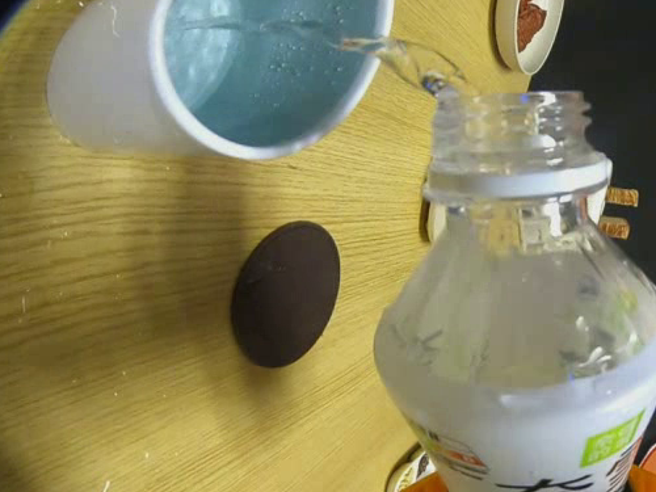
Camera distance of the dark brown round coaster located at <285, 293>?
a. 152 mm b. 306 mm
b.
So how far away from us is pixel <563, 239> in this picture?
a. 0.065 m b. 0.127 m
a.
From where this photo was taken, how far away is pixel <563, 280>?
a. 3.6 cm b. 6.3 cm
b.
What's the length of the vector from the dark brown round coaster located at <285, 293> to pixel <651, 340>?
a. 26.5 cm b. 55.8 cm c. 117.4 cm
a.
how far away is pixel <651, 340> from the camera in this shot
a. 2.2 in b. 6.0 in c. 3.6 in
a.
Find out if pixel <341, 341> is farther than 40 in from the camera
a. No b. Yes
a.
